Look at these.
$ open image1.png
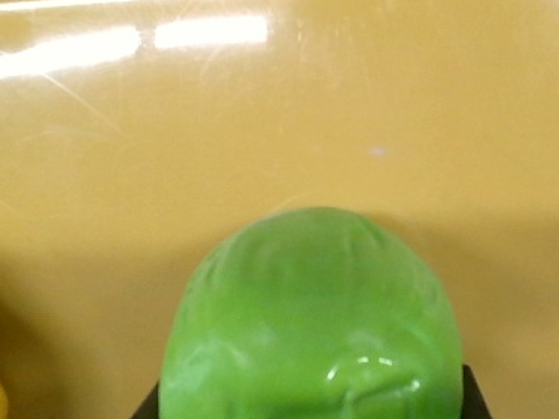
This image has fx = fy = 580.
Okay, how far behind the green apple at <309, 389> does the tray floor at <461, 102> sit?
approx. 6 centimetres
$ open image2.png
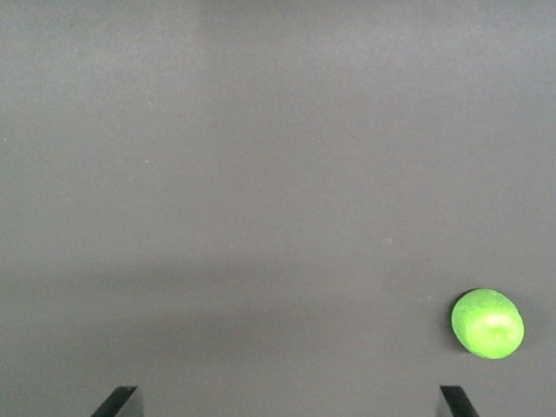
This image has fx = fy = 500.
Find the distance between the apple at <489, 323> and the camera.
approx. 52 centimetres
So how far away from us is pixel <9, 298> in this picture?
approx. 63 centimetres
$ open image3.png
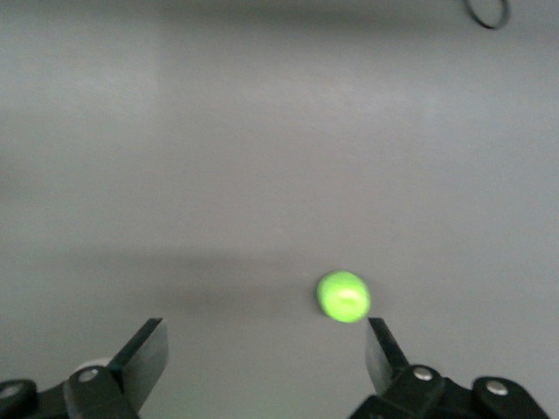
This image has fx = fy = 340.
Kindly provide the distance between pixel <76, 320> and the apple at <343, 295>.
approx. 46 centimetres
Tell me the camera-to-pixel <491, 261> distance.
approx. 56 centimetres
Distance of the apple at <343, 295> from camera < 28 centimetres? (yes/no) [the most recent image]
no
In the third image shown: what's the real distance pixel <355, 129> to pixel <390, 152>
approx. 7 centimetres
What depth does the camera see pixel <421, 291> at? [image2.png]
approx. 58 centimetres
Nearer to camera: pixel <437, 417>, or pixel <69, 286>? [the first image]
pixel <437, 417>
